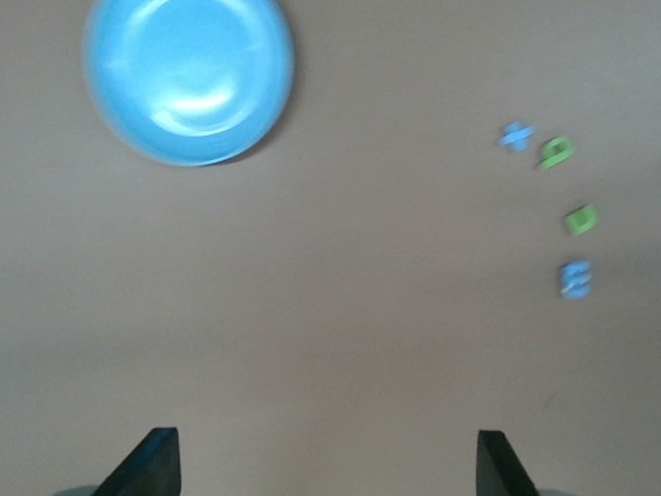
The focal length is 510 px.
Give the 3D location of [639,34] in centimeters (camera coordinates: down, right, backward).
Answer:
(-21.2, 30.7, -48.9)

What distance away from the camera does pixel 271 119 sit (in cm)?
51.6

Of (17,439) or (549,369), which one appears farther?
(17,439)

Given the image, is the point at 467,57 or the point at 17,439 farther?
the point at 17,439

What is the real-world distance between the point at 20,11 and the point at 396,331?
518 mm

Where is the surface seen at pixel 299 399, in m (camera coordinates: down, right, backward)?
(0.178, -0.036, -0.590)

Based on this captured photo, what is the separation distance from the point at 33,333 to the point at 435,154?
50.7 cm

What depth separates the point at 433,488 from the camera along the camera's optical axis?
0.596 meters

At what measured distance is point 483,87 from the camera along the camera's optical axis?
511 millimetres

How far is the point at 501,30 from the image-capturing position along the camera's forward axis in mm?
501

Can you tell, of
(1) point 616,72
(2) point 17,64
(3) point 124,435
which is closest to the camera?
(1) point 616,72

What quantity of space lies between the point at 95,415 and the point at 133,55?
41.8 centimetres

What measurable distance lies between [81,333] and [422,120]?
0.458 meters

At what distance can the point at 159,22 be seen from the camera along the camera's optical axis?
524 millimetres

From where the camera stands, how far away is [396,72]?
51.7 centimetres

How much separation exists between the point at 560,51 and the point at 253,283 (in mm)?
402

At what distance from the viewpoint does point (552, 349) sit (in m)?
0.552

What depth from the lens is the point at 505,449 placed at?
13.0cm

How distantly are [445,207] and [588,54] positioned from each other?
207mm

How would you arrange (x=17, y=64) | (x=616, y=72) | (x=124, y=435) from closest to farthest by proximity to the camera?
(x=616, y=72)
(x=17, y=64)
(x=124, y=435)

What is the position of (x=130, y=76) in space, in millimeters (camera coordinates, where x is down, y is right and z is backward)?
(-176, -204, -534)

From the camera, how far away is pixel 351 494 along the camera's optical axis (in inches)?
23.89

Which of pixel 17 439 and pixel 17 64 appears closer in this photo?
pixel 17 64
